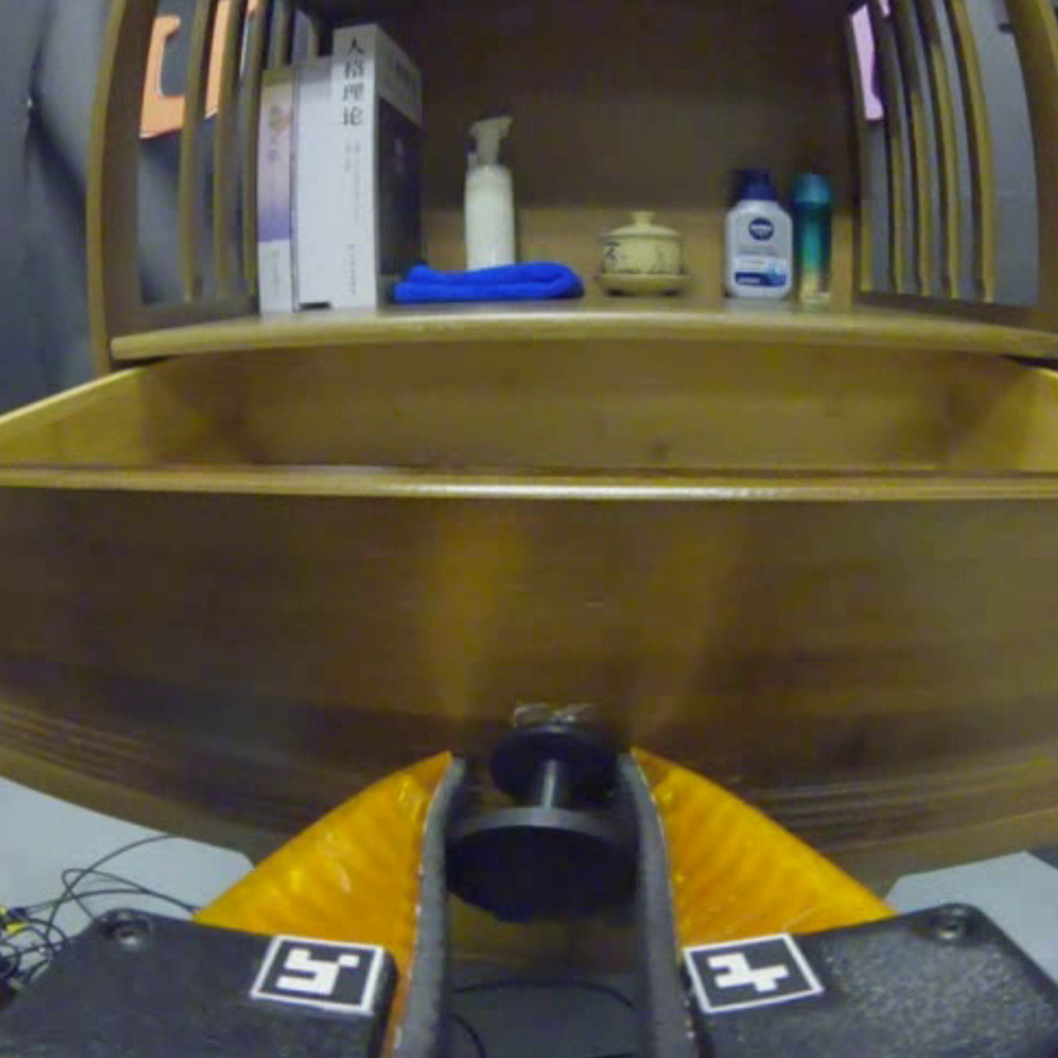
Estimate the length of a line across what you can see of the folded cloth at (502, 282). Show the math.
Real size ≈ 14.3 cm
Opposite edges: (394, 287), (579, 279)
Size in pixels = sqrt((579 - 394)^2 + (287 - 279)^2) = 185 px
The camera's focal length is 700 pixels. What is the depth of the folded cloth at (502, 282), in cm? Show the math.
Distance from the camera = focal length * real size / size in pixels = 700 * 14.3 / 185 = 54.1 cm
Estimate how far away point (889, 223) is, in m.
0.53
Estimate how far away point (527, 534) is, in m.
0.13
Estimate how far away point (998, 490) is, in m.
0.12
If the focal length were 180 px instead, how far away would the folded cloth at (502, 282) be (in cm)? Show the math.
Distance from the camera = focal length * real size / size in pixels = 180 * 14.3 / 185 = 13.9 cm
